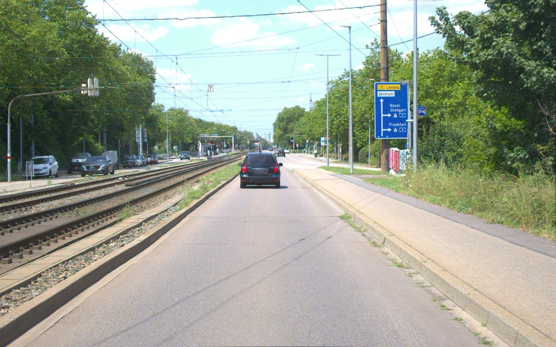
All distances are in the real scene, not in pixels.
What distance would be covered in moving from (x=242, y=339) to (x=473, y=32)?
12638mm

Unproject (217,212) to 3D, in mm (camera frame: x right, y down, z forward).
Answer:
(-1513, 1070, 25396)

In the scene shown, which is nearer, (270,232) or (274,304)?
(274,304)

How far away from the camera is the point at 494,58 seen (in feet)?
62.1

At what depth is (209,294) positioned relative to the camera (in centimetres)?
1090

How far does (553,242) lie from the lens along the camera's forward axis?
1450cm

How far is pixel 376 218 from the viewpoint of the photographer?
829 inches

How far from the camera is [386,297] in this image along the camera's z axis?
1091 centimetres

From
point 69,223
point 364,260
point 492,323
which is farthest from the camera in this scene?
point 69,223

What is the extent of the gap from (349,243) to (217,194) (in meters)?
17.6

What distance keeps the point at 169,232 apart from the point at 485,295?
9.96 m

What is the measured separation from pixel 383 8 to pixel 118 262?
48361 millimetres

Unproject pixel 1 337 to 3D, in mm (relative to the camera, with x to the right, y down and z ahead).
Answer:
(-2115, 1279, 7636)

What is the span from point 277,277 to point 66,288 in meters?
3.12

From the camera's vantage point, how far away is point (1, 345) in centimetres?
758

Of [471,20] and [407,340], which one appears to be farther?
[471,20]

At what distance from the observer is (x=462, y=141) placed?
31.6 metres

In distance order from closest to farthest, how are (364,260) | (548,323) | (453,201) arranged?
1. (548,323)
2. (364,260)
3. (453,201)

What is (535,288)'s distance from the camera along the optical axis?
33.4 ft

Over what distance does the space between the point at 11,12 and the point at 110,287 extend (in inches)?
2193

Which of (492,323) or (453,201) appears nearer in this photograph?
(492,323)

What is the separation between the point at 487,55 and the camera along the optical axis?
750 inches

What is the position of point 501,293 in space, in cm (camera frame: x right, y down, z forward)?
(228, 123, 1001)
